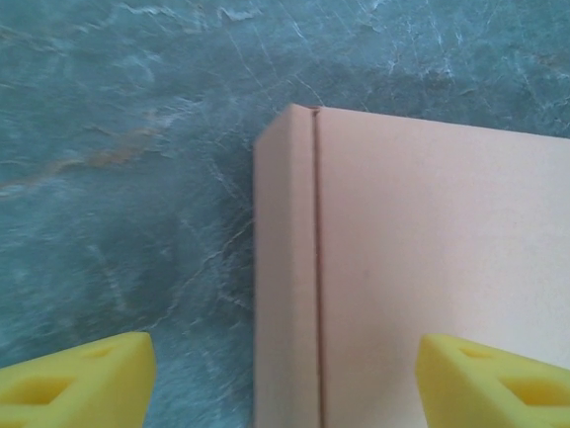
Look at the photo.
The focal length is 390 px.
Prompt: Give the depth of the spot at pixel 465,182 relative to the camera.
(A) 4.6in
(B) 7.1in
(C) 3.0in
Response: A

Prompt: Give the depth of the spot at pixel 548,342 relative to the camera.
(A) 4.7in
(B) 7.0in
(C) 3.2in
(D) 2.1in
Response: A

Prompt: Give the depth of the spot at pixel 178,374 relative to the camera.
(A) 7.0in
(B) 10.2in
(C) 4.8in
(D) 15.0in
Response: C

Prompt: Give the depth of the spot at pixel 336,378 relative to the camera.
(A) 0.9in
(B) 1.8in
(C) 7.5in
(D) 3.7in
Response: D

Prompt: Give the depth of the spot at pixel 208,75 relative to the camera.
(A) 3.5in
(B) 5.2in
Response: B

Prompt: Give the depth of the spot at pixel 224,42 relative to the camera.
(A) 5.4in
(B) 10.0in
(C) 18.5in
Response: A

